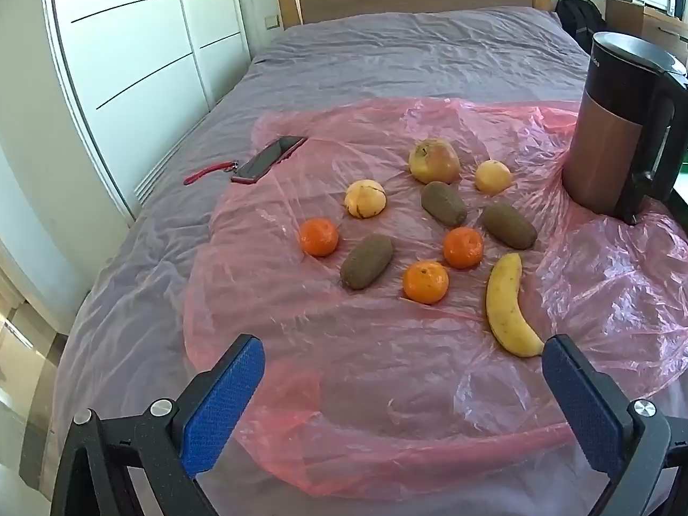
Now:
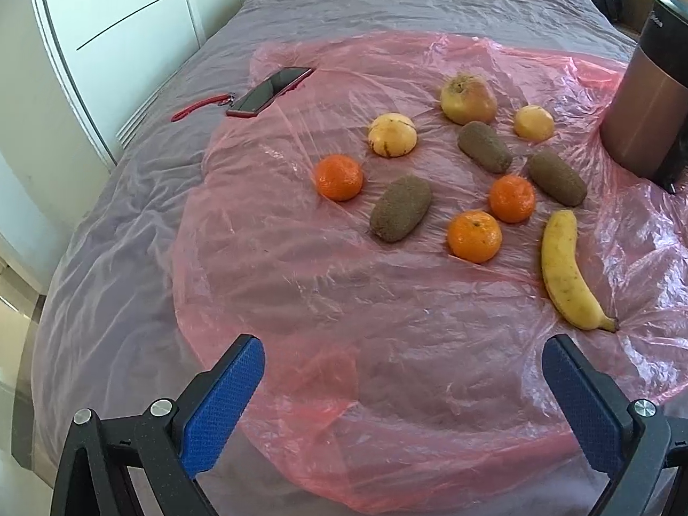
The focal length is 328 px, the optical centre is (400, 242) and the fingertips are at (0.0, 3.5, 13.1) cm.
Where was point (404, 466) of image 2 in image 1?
[343, 456]
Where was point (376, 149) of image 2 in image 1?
[351, 211]
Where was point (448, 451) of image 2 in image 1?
[382, 450]
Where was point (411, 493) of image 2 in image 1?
[346, 479]
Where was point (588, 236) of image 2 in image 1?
[532, 274]
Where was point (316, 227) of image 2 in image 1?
[298, 278]
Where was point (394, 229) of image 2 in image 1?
[357, 279]
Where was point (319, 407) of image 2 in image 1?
[289, 415]
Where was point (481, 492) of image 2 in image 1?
[409, 489]
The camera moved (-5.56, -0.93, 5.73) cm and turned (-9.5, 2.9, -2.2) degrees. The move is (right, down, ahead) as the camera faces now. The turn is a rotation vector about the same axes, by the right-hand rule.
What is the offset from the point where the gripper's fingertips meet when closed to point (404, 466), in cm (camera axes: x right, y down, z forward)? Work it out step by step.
In image 1: (343, 456)
Lens distortion: large, but it mostly cancels out here
With the camera's turn undone = (343, 456) rotated by (9.5, -2.9, 2.2) degrees = (325, 385)
Disparity in y = 385 − 466 = -81 px
Pixels from centre = 385 − 242 = 143 px
Depth = (focal length × move down − pixels from centre × move ahead) ÷ disparity = (328 × (-0.93) − 143 × 5.73) ÷ (-81) = (-305.04 − 819.39) ÷ (-81) = -1124.43 ÷ (-81) = 13.9 cm
Right of the camera ≈ 0.2 cm
Down from the camera ≈ 11.4 cm
Offset = (right, down, depth) − fingertips = (0.2, 11.4, 13.9) − (0.0, 3.5, 13.1) = (0.2, 7.9, 0.8) cm
Would the fingertips close on that exact spot? no
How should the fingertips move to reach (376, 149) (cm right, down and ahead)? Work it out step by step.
In image 1: (351, 211)
Lens distortion: small
With the camera's turn undone = (351, 211) rotated by (9.5, -2.9, 2.2) degrees = (334, 152)
Disparity in x = 334 − 376 = -42 px
Pixels from centre = 334 − 400 = -66 px
Depth = (focal length × move right − pixels from centre × move ahead) ÷ disparity = (328 × (-5.56) − (-66) × 5.73) ÷ (-42) = (-1823.68 − (-378.18)) ÷ (-42) = -1445.5 ÷ (-42) = 34.4 cm
Right of the camera ≈ -2.6 cm
Down from the camera ≈ -10.1 cm
Offset = (right, down, depth) − fingertips = (-2.6, -10.1, 34.4) − (0.0, 3.5, 13.1) = (-2.6, -13.6, 21.3) cm
Would the fingertips close on that exact spot? no
